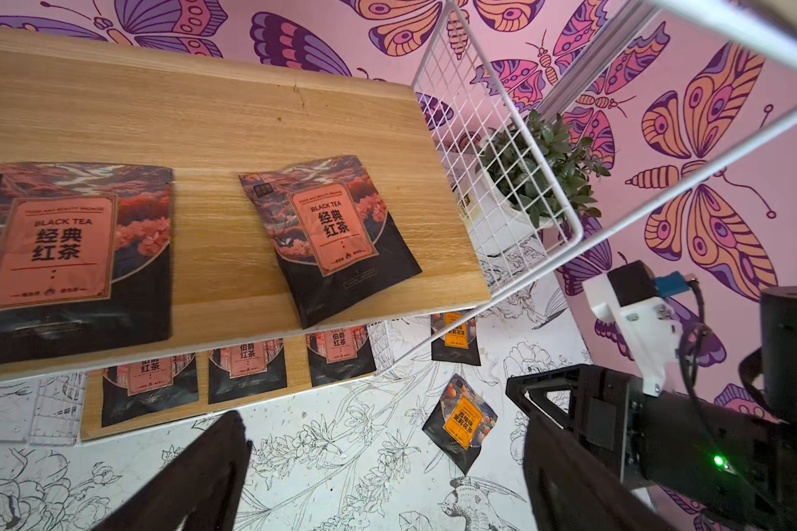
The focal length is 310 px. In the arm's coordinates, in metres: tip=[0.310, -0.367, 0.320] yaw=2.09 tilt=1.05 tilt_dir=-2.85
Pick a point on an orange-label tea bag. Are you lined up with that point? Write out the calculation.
Orange-label tea bag: pixel (56, 248)
Where the gripper would land if lowered straight down: (286, 447)
Gap right in the image ≈ -0.131 m
Gap up in the image ≈ 0.065 m
Image right, in the arm's axes = (cos(yaw), sin(yaw)) = (cos(2.09), sin(2.09)) = (-0.496, 0.868)
Image up, in the arm's axes = (-sin(yaw), cos(yaw)) = (-0.868, -0.496)
Move = gap right · image right + gap up · image up = -0.131 · (-0.496, 0.868) + 0.065 · (-0.868, -0.496) = (0.009, -0.146) m
Target = tip + move = (0.310, -0.367) + (0.009, -0.146) = (0.319, -0.513) m
Distance to move = √(0.009² + (-0.146)²) = 0.146 m
Lined up (within 0.02 m)? 0.146 ≥ 0.02, so no
